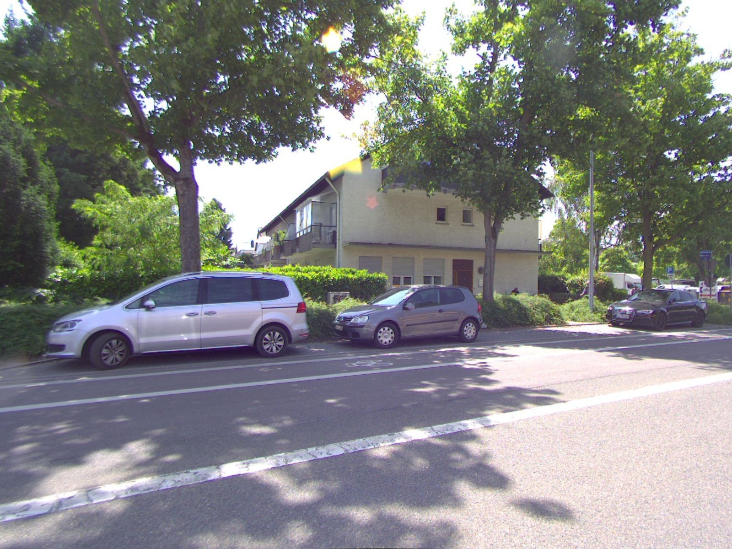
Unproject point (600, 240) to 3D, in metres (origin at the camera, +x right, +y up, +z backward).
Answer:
(15.35, 2.11, -28.90)

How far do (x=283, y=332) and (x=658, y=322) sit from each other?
45.6 feet

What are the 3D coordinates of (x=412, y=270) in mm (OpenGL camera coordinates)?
(2499, 232, -23659)

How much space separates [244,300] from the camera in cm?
917

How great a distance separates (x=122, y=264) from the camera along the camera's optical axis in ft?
47.0

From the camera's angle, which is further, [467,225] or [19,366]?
[467,225]

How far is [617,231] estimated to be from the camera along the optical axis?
2719 centimetres

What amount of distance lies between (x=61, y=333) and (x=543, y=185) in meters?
29.9

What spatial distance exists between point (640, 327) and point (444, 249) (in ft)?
35.1

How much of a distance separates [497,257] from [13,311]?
71.3 feet

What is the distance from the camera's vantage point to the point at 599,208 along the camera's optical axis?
23338 mm

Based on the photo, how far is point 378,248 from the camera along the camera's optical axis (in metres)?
23.0

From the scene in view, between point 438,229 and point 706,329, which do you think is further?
point 438,229

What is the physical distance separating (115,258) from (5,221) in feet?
9.12

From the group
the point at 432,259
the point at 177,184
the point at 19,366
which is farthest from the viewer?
the point at 432,259

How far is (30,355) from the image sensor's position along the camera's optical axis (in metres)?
8.93

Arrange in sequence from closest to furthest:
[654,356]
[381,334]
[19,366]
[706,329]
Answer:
[19,366]
[654,356]
[381,334]
[706,329]

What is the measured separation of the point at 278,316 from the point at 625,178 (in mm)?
16251

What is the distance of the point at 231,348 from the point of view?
32.8 ft

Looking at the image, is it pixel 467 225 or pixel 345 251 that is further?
pixel 467 225

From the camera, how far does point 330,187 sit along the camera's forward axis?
23.1 metres

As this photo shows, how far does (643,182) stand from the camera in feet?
62.5

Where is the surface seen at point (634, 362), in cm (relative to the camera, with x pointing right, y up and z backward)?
(488, -153, -798)
